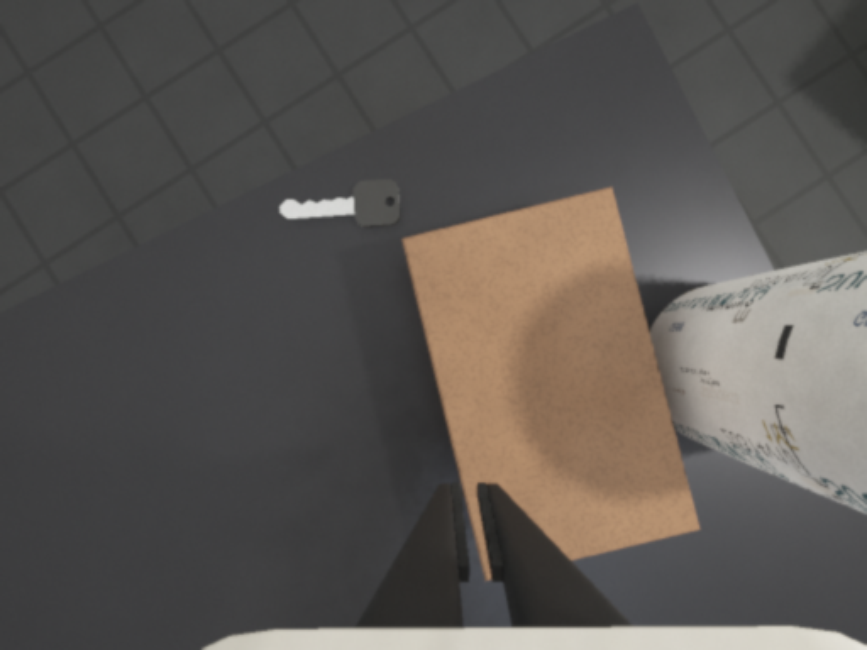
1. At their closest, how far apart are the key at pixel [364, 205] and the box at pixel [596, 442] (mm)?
approximately 14mm
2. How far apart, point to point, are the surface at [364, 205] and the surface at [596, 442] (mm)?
approximately 127mm
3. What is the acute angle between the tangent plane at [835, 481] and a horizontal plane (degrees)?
approximately 89 deg
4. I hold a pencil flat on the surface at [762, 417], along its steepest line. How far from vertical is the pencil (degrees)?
approximately 0 deg
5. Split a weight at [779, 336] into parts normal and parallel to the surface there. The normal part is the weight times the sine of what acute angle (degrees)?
approximately 0 deg
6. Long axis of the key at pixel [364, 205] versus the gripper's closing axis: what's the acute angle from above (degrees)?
approximately 4 deg
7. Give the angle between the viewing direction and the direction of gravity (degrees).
approximately 2 deg
